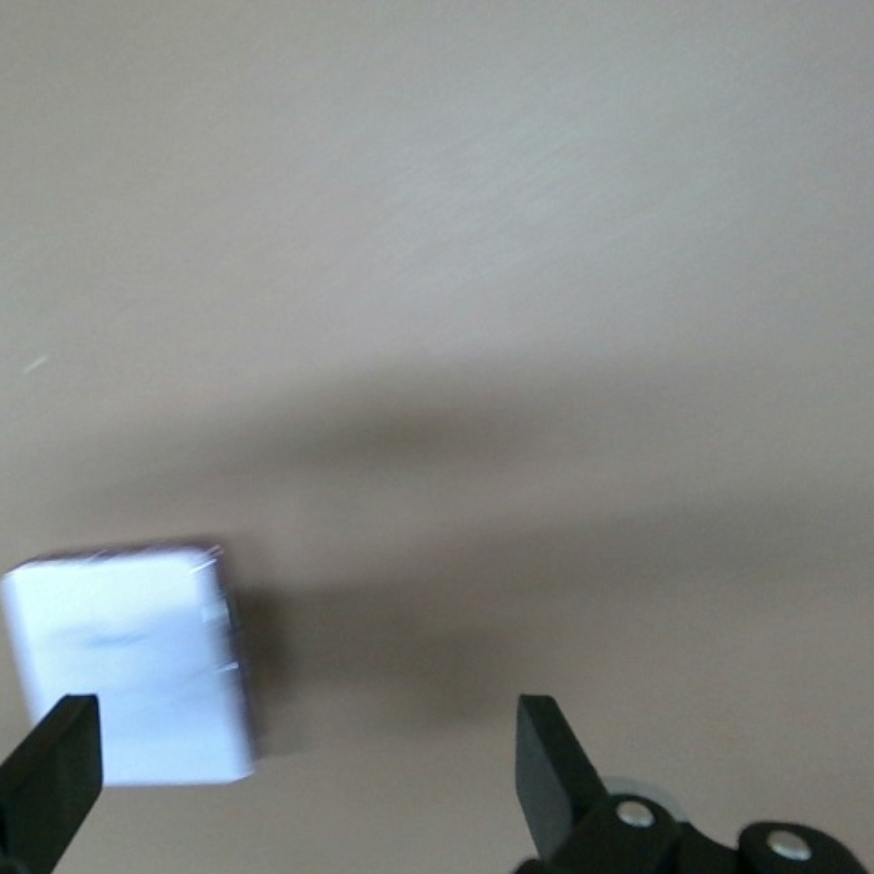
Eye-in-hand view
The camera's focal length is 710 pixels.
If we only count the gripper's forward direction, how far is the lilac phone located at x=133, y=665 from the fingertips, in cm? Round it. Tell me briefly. Around 7 centimeters to go.
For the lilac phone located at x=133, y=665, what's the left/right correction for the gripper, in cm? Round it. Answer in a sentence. I'd say 6 centimeters to the left.
